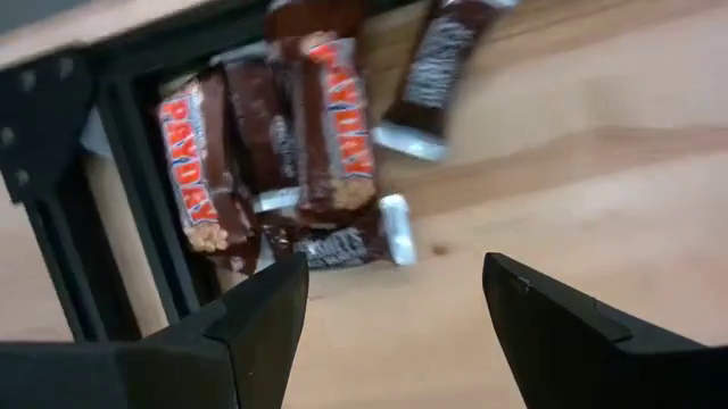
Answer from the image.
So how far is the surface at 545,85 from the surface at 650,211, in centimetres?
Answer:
About 7.4 cm, straight-line.
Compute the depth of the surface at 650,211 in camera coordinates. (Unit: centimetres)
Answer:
16.5 cm or so.
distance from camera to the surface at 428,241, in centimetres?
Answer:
17.9 cm.
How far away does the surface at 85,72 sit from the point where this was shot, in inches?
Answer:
I'd estimate 6.4 in.
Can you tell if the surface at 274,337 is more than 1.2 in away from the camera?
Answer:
Yes
